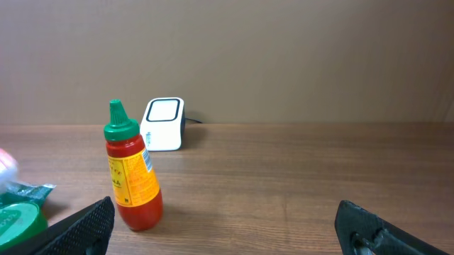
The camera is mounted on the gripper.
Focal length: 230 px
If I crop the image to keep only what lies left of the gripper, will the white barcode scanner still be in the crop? yes
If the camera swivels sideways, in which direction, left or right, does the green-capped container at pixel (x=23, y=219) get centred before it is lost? left
